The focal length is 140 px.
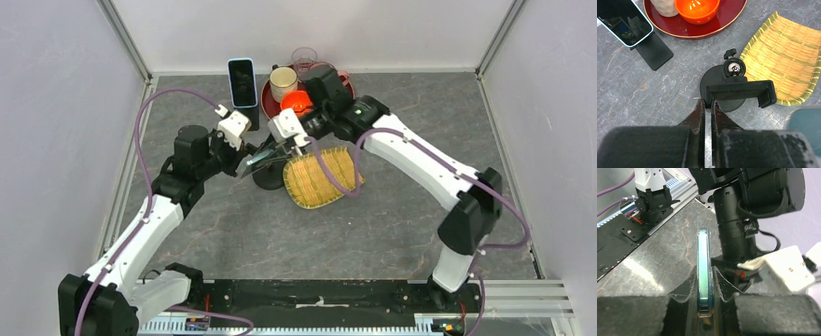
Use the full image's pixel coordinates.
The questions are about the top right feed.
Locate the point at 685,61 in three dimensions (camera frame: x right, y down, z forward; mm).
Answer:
(-66, -60, 361)

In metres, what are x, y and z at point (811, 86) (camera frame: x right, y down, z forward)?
(0.208, 0.004, 0.283)

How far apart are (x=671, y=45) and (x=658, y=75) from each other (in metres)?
0.091

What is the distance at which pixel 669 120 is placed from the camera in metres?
0.327

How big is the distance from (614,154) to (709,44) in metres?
0.358

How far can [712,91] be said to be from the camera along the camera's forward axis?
5.52 inches

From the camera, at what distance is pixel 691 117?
9.3 centimetres

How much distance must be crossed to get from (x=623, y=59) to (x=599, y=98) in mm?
118

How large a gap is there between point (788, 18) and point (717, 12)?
7.56 inches

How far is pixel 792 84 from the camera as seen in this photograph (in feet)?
1.004

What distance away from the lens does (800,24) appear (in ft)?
1.078

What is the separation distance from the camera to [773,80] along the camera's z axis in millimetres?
317

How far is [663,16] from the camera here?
398mm

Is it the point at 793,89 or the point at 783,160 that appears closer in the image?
the point at 783,160

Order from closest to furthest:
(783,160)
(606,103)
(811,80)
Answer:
1. (783,160)
2. (811,80)
3. (606,103)

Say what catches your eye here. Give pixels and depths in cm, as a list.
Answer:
- phone stand (737,91): 14.2 cm

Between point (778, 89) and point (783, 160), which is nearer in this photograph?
point (783, 160)

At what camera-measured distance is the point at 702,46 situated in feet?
1.205
